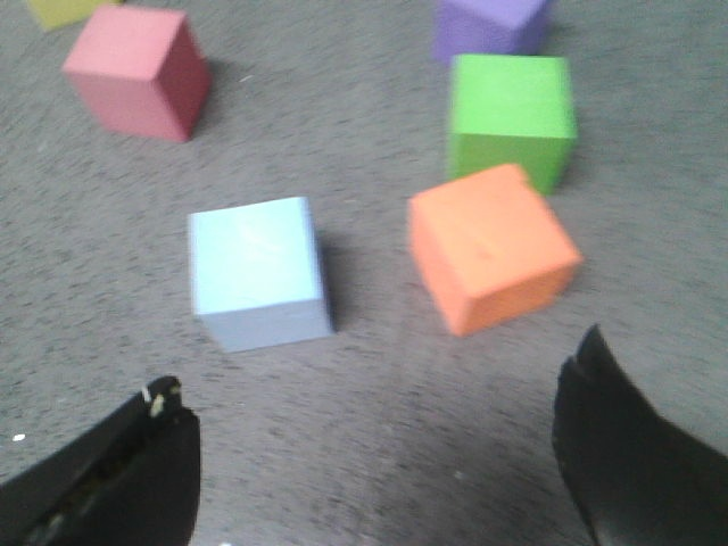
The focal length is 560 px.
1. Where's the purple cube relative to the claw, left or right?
right
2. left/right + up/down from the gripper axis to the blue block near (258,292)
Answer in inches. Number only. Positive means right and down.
[-2.1, 1.6]
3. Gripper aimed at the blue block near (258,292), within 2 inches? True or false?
false
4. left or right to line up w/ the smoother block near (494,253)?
right
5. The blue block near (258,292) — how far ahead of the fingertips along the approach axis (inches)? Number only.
5.9
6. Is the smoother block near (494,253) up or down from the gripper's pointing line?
down
